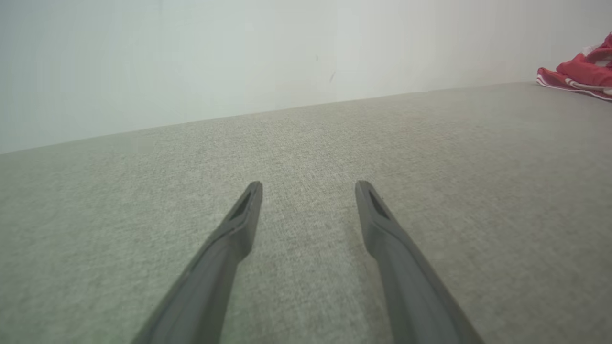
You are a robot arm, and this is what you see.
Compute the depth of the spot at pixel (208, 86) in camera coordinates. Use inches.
15.9 inches
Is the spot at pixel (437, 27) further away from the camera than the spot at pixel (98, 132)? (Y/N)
Y
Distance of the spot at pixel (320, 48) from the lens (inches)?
17.1 inches
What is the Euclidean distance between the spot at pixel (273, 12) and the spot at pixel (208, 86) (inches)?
6.5 inches
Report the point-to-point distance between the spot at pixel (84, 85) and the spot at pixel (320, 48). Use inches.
15.5 inches
